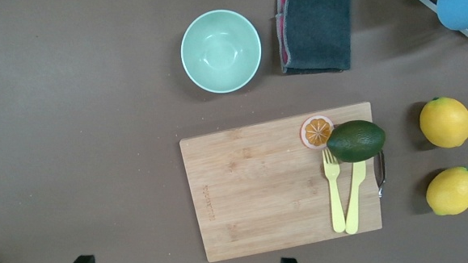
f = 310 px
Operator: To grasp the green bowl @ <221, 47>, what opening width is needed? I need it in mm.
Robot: About 119 mm
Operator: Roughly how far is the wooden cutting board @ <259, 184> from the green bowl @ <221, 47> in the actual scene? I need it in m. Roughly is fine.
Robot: About 0.24 m
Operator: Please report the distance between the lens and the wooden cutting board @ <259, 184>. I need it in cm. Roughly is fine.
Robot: About 55 cm
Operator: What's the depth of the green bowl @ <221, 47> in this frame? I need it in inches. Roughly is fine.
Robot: About 20 in
